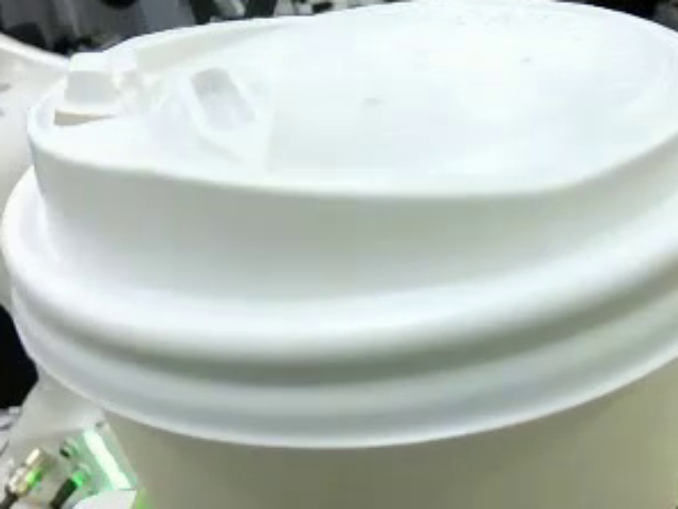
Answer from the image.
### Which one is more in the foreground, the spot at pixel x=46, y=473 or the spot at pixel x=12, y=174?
The spot at pixel x=12, y=174.

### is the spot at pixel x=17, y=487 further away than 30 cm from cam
Yes.

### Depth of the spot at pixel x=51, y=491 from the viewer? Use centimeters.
77.3 cm.

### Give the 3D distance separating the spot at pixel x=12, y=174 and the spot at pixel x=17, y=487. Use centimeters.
30.6 cm.

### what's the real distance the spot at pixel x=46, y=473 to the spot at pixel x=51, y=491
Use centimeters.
1.9 cm.

